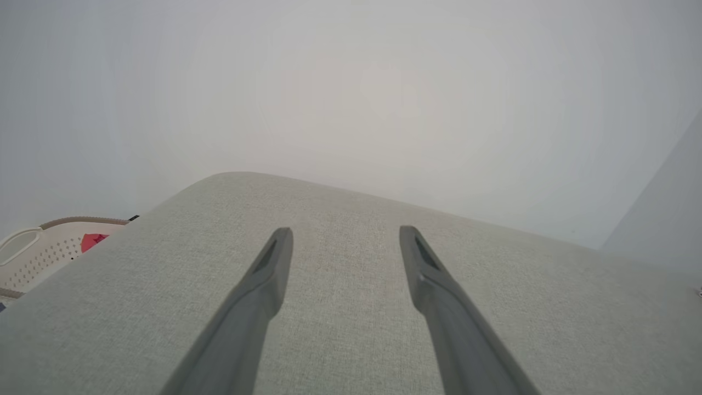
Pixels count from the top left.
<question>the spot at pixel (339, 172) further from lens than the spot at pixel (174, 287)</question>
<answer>Yes</answer>
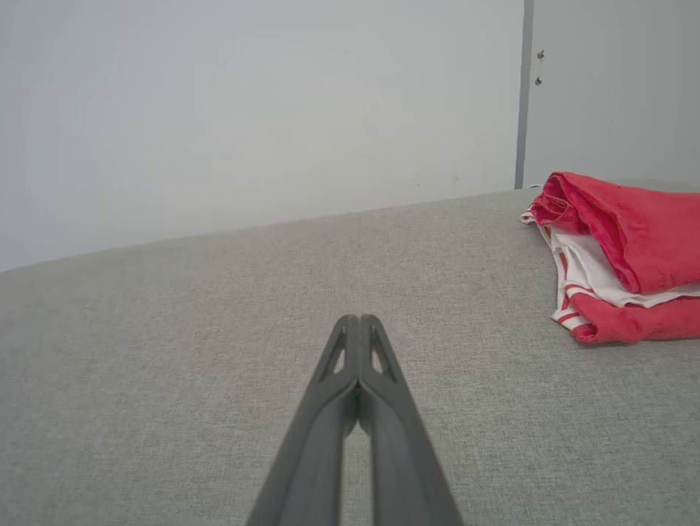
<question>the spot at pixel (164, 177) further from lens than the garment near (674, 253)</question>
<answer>Yes</answer>
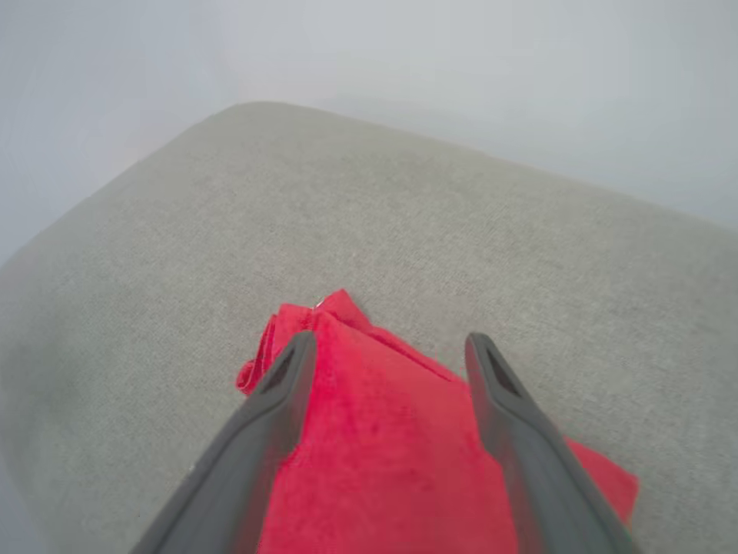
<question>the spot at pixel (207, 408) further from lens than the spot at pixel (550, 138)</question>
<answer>No</answer>
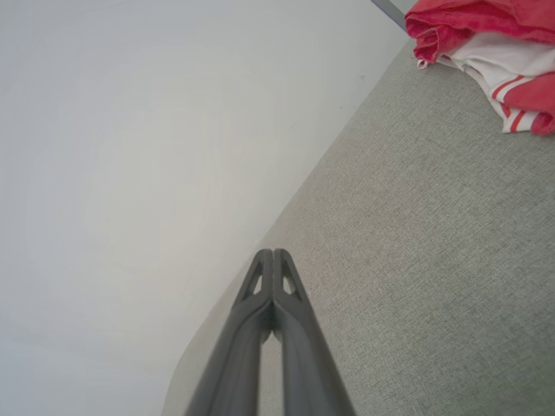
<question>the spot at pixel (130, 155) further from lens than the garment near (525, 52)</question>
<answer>Yes</answer>
